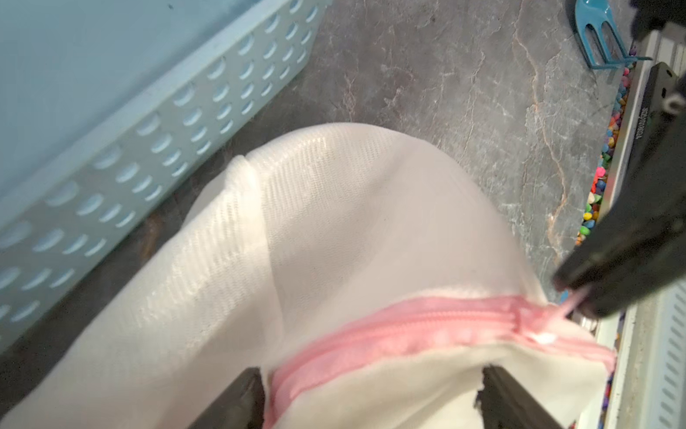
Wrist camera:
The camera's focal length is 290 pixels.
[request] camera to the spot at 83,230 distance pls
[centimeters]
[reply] Close to 11.6 centimeters.
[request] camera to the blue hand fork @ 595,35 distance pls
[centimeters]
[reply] Close to 29.3 centimeters.
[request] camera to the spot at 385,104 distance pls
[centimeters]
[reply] Close to 21.2 centimeters.
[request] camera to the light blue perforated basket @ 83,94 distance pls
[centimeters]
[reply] Close to 16.3 centimeters.
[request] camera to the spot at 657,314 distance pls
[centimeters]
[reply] Close to 24.5 centimeters.
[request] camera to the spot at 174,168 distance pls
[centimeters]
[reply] Close to 14.1 centimeters.
